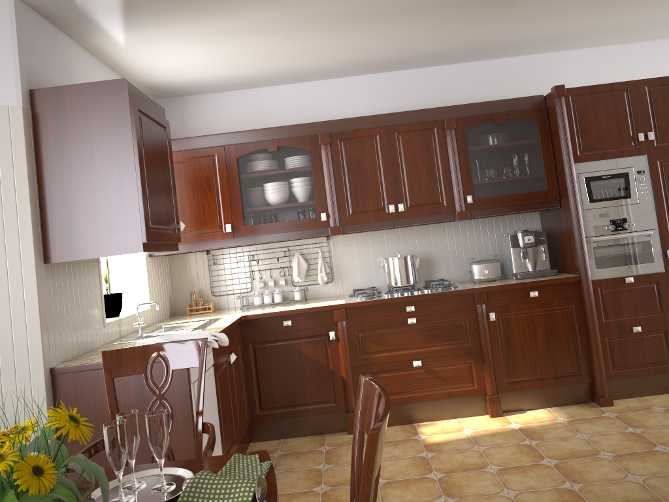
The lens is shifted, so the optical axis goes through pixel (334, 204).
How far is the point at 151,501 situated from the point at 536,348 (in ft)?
10.1

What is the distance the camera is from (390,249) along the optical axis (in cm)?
431

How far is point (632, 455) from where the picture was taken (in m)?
2.81

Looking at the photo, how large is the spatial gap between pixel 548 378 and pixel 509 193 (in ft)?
3.97

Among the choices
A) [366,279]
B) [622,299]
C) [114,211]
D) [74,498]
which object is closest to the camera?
[74,498]

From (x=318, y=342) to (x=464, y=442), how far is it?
3.43 ft

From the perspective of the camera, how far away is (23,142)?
8.12ft

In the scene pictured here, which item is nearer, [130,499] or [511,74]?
[130,499]

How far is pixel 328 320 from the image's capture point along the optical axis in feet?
12.2

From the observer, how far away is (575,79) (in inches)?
172

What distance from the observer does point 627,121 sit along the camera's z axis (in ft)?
12.4

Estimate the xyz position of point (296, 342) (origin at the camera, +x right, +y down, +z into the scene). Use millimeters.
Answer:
(-245, 884, 3700)

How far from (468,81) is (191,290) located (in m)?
2.61

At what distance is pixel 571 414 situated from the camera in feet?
11.5

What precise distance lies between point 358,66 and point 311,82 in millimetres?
423

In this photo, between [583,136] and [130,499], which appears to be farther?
[583,136]

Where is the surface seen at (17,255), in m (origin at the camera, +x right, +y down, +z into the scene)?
(-1.32, 0.21, 2.41)

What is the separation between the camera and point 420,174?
3.88m

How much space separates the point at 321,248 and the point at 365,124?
1.00 metres

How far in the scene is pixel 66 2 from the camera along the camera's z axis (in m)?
2.67

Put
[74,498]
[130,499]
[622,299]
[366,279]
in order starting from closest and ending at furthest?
[74,498], [130,499], [622,299], [366,279]

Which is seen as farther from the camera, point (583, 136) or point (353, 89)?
point (353, 89)

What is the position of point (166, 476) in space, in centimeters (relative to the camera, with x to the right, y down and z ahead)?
(-35, 56, 119)
